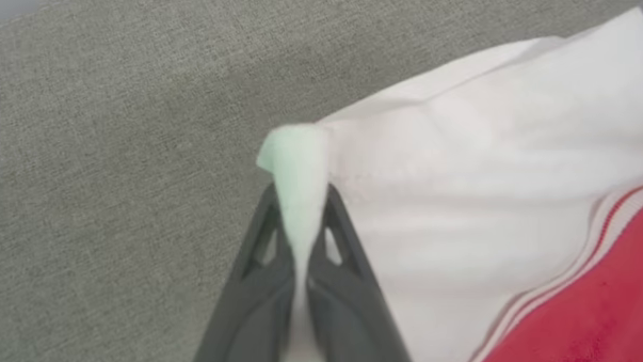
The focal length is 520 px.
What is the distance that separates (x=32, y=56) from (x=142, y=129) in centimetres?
6.7

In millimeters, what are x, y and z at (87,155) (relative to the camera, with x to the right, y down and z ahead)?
(-101, -11, 225)

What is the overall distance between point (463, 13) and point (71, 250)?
208 mm

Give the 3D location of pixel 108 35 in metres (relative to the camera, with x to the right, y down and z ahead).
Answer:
(-0.101, -0.068, 0.239)

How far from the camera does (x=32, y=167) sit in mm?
223

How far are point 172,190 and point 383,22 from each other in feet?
0.41

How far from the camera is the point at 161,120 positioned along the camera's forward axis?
230 millimetres

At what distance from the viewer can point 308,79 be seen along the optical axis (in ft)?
0.78

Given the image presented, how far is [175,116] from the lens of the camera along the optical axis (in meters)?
0.23

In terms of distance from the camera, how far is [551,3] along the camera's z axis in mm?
259

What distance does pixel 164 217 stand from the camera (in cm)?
22.1

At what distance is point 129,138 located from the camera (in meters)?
0.23

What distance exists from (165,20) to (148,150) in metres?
0.07

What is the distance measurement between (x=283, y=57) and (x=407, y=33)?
0.203ft

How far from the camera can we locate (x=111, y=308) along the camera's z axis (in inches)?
8.38

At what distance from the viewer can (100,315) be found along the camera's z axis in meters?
0.21

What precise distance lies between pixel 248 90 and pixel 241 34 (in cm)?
2.9

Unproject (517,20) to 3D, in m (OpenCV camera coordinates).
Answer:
(0.098, -0.080, 0.255)
